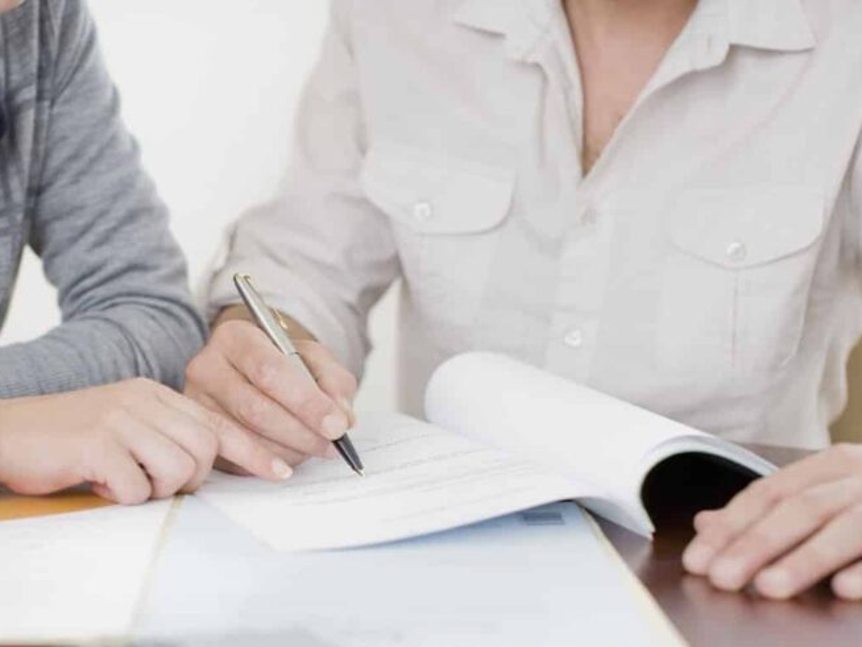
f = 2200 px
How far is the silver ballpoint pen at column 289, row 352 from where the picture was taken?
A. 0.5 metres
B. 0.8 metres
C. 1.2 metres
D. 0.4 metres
C
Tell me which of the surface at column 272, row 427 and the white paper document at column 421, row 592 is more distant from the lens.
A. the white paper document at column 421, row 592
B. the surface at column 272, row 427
B
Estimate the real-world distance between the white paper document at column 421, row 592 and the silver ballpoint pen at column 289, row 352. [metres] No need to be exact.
0.3 metres.
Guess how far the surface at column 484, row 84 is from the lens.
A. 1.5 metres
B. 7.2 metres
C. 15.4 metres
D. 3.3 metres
A
